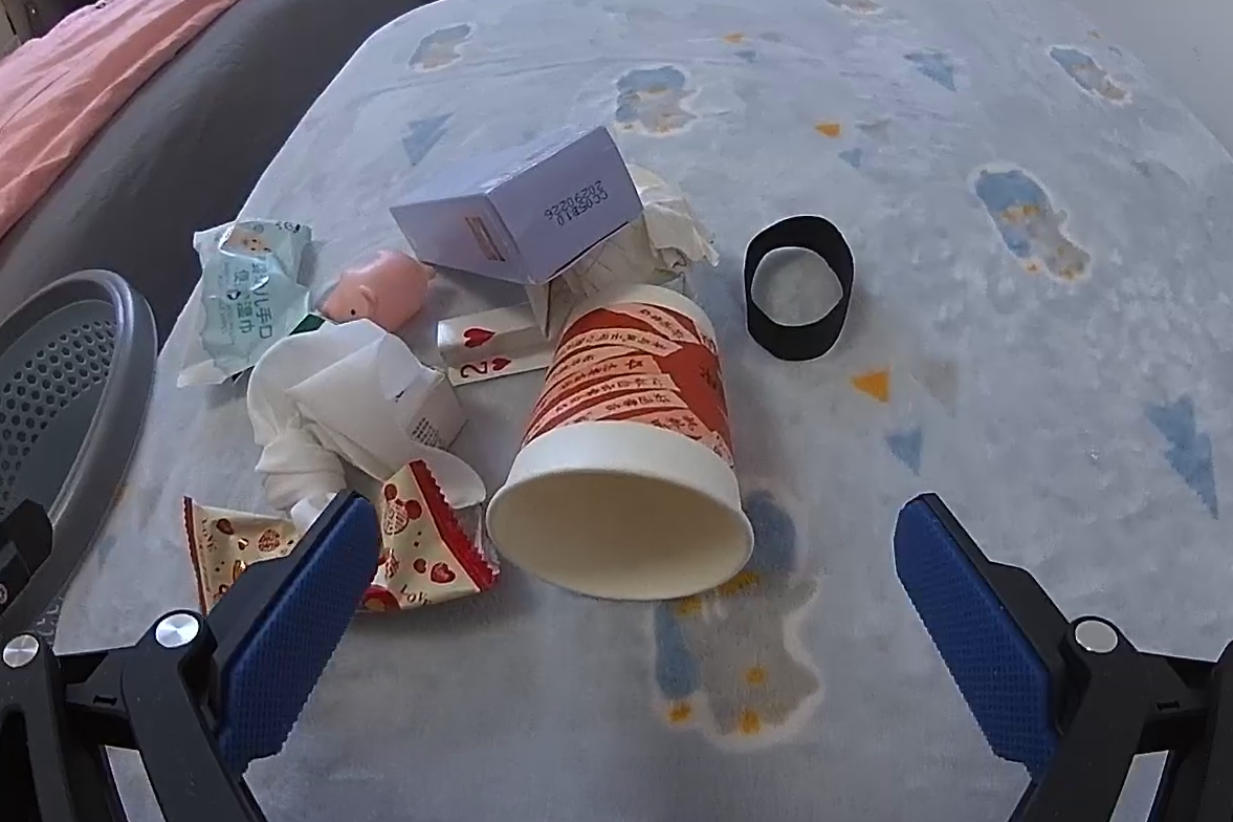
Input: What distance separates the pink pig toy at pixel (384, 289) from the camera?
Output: Close to 25.3 cm.
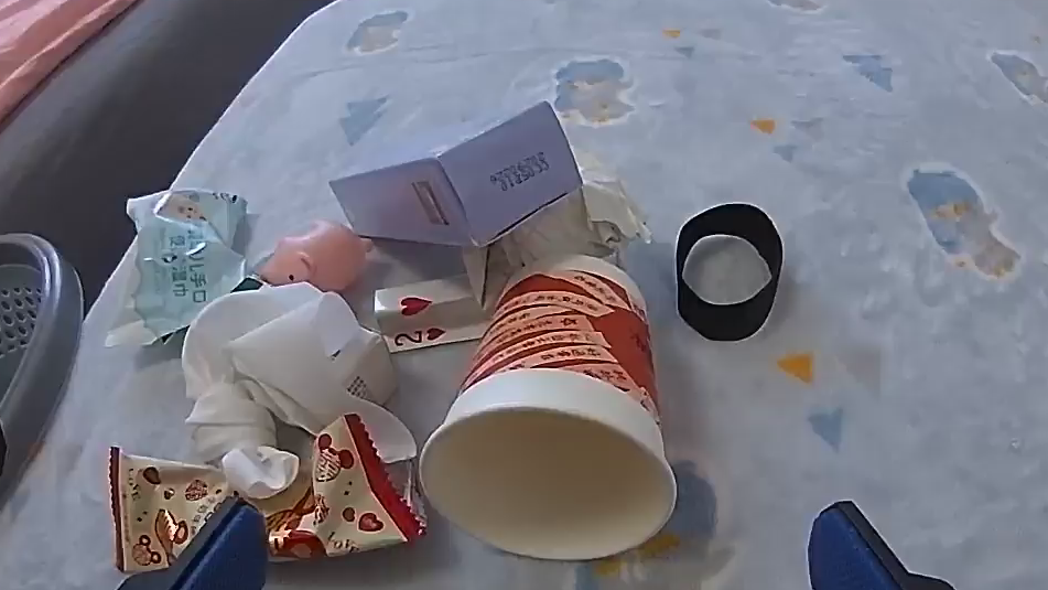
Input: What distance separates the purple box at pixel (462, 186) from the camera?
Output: Close to 19.6 cm.
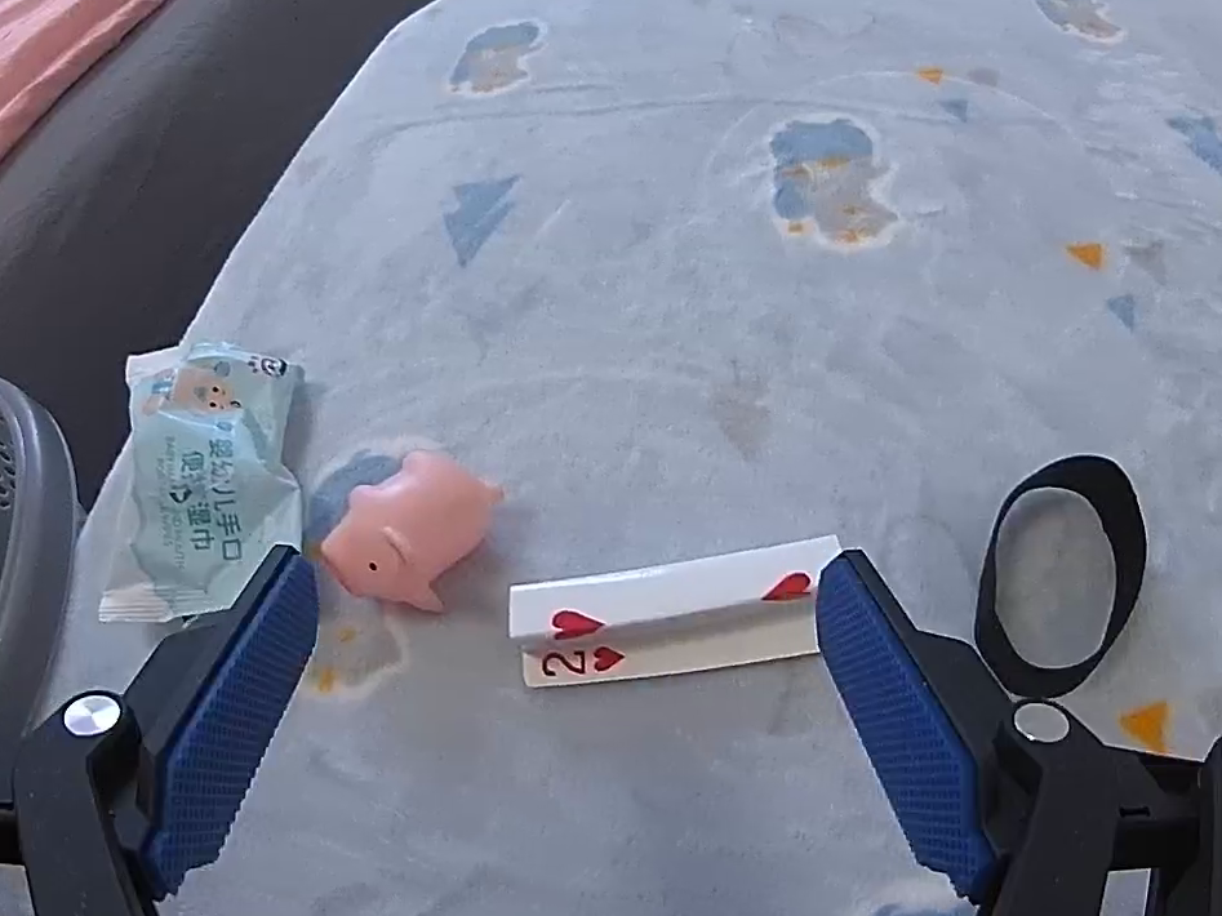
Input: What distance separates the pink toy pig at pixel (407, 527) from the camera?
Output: Close to 20.0 cm.
